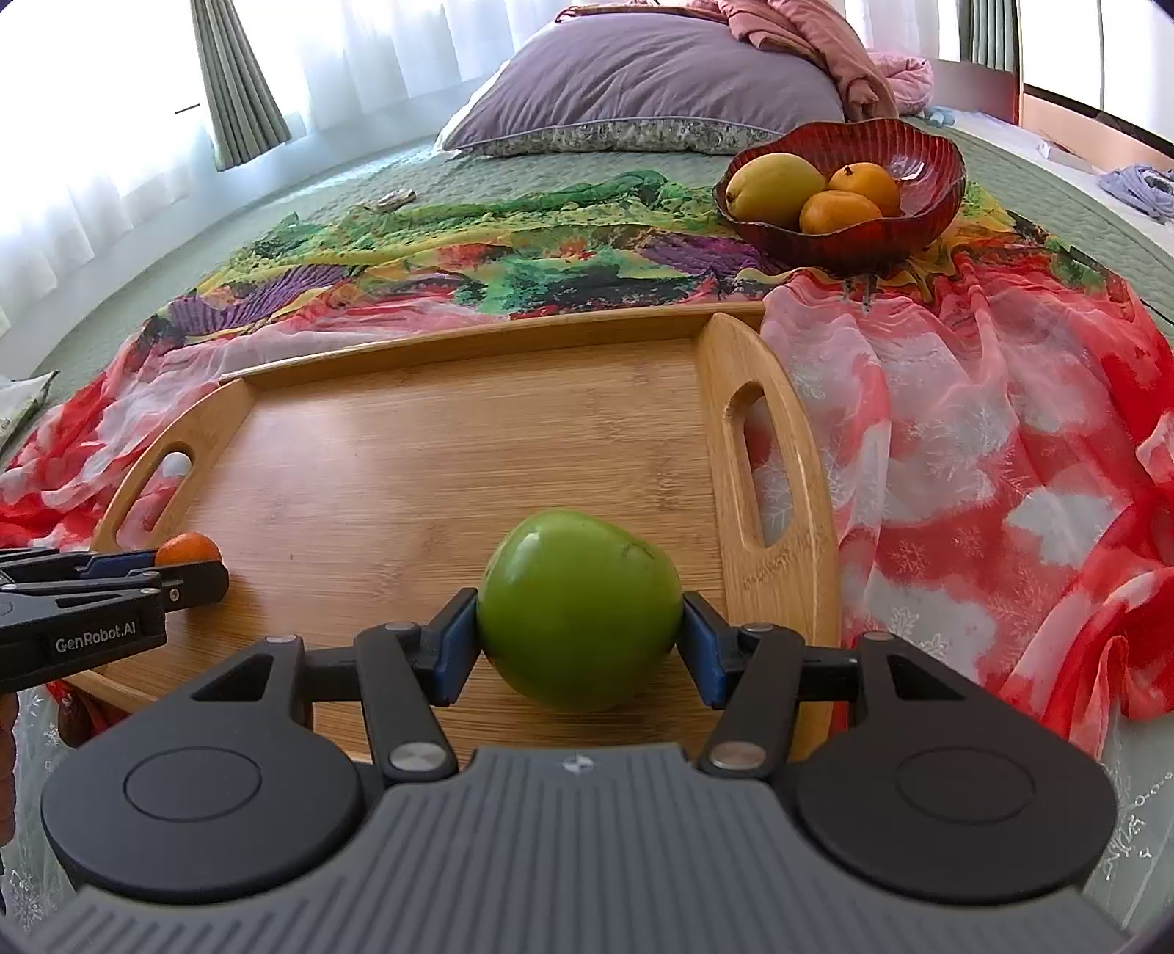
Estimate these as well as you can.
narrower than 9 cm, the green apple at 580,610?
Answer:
Yes.
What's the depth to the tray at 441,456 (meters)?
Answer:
0.260 m.
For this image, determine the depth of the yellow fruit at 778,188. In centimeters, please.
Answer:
36.4 cm.
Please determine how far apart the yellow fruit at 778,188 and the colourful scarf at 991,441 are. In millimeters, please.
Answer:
263 mm.
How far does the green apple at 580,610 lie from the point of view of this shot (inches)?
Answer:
4.4 in.
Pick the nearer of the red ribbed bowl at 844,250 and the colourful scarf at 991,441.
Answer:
The colourful scarf.
